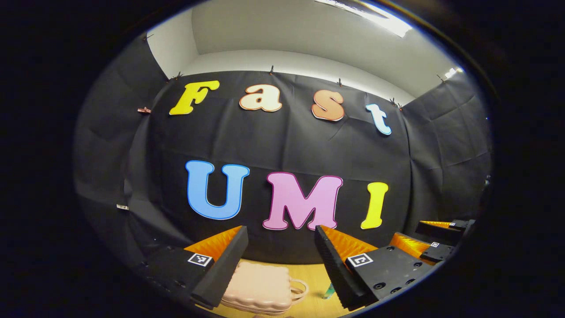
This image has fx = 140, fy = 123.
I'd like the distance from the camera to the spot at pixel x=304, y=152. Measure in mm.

650 mm

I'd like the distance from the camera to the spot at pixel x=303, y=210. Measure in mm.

592 mm

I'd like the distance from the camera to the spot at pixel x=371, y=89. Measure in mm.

1245 mm

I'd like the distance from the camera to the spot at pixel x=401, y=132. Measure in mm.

720 mm

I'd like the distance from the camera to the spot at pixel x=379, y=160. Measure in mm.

655 mm

